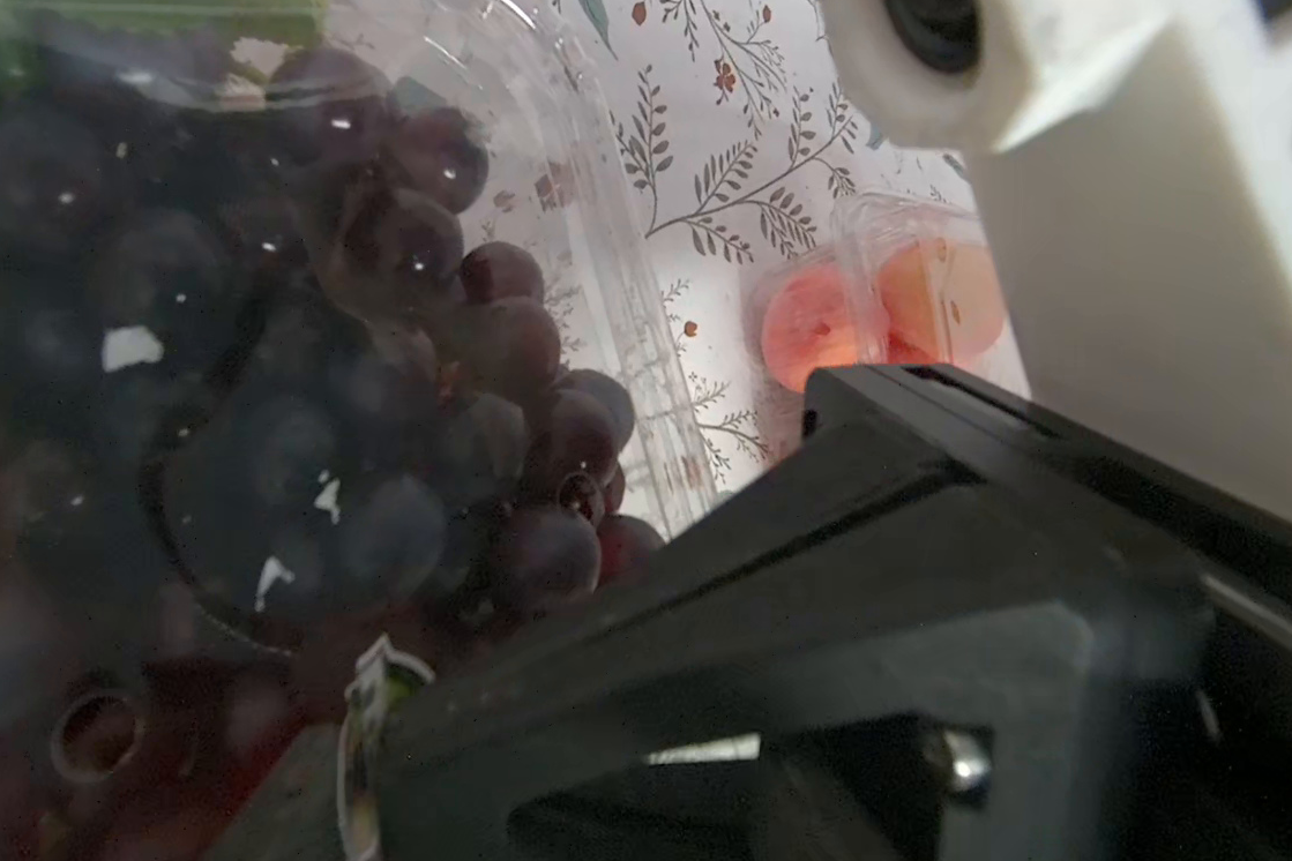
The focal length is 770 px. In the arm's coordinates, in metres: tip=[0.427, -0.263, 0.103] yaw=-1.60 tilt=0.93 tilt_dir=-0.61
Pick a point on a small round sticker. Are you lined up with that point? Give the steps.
Small round sticker: pixel (368, 723)
Where the gripper would land if lowered straight down: (568, 765)
Gap right in the picture ≈ -0.021 m
Gap up in the picture ≈ 0.005 m
Picture right, in the arm's axes = (cos(yaw), sin(yaw)) = (cos(-1.60), sin(-1.60)) = (-0.029, -1.000)
Picture up, in the arm's axes = (-sin(yaw), cos(yaw)) = (1.000, -0.029)
Move = gap right × picture right + gap up × picture up = -0.021 × (-0.029, -1.000) + 0.005 × (1.000, -0.029) = (0.006, 0.021) m
New position = tip + move = (0.427, -0.263) + (0.006, 0.021) = (0.433, -0.242) m
Length of the move = √(0.006² + 0.021²) = 0.022 m
Lined up (within 0.02 m)? 0.022 ≥ 0.02, so no
